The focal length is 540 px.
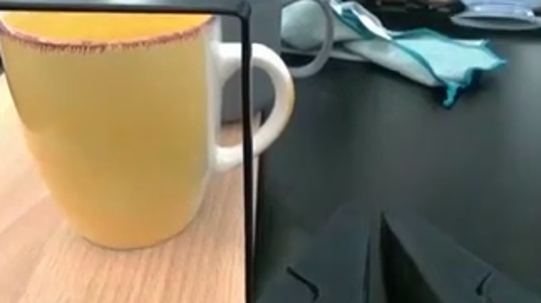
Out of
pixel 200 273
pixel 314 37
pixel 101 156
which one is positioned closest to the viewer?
pixel 101 156

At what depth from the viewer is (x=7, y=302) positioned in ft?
0.765

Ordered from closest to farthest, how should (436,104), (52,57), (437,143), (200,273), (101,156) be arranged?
1. (52,57)
2. (101,156)
3. (200,273)
4. (437,143)
5. (436,104)

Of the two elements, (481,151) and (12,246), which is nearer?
(12,246)

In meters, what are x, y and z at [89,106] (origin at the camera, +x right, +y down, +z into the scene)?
(-0.065, -0.017, 0.205)

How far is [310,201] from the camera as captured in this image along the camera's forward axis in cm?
36.5

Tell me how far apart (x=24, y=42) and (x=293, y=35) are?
0.403 m

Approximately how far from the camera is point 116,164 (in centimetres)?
22.4

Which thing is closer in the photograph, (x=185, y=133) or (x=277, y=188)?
(x=185, y=133)

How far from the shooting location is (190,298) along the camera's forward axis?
0.765 feet

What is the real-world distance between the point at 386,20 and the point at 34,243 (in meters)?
0.548

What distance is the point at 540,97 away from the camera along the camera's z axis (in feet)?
1.639

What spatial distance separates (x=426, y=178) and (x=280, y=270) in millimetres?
140

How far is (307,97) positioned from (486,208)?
20.4 cm

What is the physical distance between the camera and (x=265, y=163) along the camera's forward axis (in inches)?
15.99

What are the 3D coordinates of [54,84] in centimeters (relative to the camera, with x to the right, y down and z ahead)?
(-7.7, -2.4, 20.2)

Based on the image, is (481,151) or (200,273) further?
(481,151)

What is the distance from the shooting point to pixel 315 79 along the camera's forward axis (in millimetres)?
538

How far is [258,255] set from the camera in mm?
321

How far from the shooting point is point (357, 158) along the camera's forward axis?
0.410 m

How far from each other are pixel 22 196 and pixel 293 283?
0.865 ft

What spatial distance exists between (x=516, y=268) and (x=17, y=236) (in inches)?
10.48

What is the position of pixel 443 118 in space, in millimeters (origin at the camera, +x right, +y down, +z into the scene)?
(153, -30, 466)
